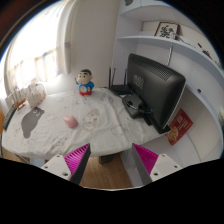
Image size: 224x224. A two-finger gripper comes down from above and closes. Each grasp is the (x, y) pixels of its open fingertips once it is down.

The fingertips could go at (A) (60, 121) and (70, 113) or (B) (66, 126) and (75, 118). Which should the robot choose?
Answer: B

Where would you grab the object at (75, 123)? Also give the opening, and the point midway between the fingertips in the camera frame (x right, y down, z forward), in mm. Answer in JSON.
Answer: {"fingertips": [[64, 125], [76, 118]], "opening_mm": 89, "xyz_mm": [-255, 61, 492]}

